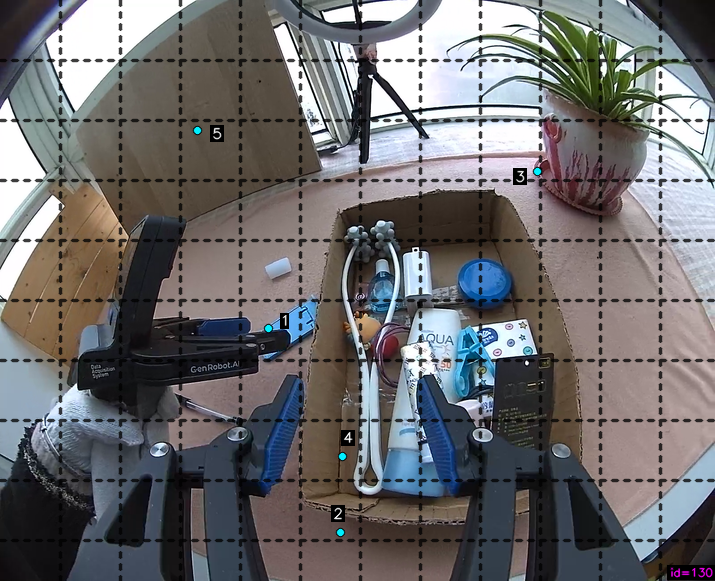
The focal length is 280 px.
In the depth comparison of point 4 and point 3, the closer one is point 4.
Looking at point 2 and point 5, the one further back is point 5.
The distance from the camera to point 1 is 28.6 cm.
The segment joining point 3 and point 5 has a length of 59.3 cm.
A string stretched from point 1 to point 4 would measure 15.7 cm.
